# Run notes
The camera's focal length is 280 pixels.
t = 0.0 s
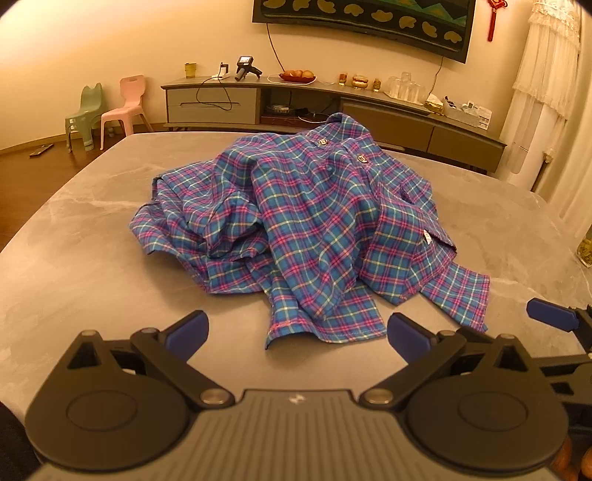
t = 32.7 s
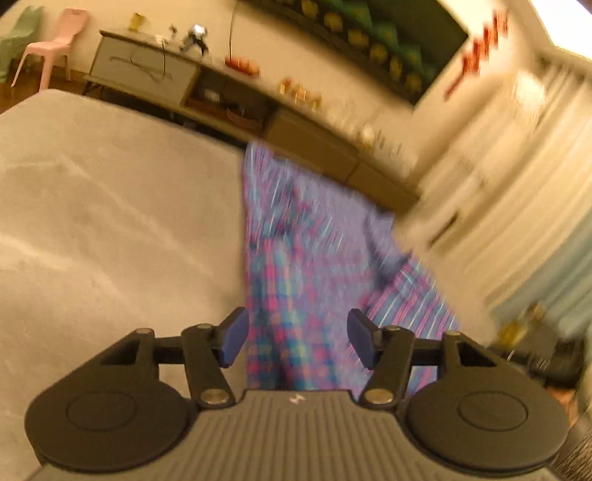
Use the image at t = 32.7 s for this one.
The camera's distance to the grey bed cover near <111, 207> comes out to 25 cm.
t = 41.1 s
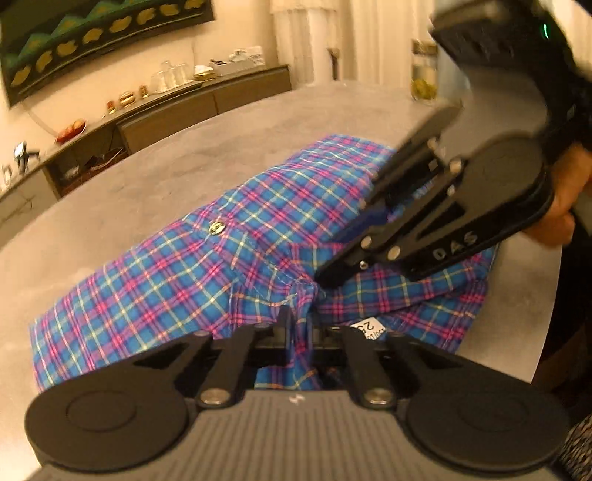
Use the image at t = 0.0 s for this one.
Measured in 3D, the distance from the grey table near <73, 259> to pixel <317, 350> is 34 cm.
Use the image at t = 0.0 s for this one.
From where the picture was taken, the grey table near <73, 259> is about 29 cm away.
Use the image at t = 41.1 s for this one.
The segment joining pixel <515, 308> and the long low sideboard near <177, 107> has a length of 171 cm.
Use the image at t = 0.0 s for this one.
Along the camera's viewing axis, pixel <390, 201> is 29 cm out.
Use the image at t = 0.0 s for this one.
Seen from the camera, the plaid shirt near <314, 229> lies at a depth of 29 cm.
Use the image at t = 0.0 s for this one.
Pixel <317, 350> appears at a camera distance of 25 cm.
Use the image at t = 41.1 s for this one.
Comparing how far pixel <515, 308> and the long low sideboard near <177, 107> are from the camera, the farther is the long low sideboard near <177, 107>.
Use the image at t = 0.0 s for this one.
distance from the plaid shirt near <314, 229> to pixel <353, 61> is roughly 193 cm
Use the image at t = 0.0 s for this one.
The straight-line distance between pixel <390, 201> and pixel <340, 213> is 6 cm.
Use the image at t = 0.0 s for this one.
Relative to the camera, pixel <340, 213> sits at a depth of 28 cm.
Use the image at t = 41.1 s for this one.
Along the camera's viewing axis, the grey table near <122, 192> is 39 cm out.
